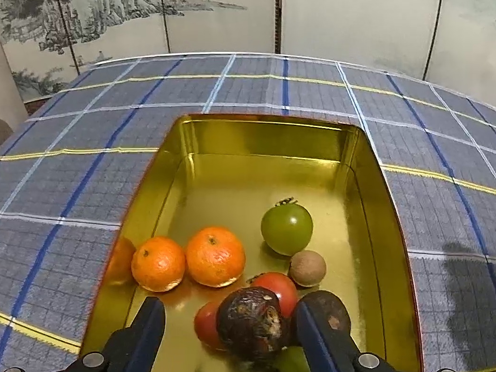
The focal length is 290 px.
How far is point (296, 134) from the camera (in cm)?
26.0
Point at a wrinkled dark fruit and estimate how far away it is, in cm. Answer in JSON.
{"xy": [252, 331], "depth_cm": 13.0}
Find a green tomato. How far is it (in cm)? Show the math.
Pixel: (287, 224)
Edge pixels: (272, 207), (303, 249)
Size in the image = sqrt((303 - 272)^2 + (249 - 207)^2) = 52 px
Actual size: about 3.6 cm
Depth = focal length * actual size / size in the image = 290 * 3.6 / 52 = 20.1 cm
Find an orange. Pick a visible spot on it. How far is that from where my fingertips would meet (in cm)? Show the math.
Where the fingertips would meet: at (227, 302), depth: about 13.1 cm
Orange: at (216, 258), depth: about 18.0 cm
Ahead = object depth - fingertip depth = 18.0 - 13.1 = 4.9 cm
Right of the fingertips: about -0.7 cm
Down from the fingertips: about -1.5 cm
Distance = sqrt(ahead^2 + right^2 + down^2) = sqrt(4.9^2 + (-0.7)^2 + (-1.5)^2) = 5.2 cm
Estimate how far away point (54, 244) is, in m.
0.231
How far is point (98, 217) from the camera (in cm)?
24.8
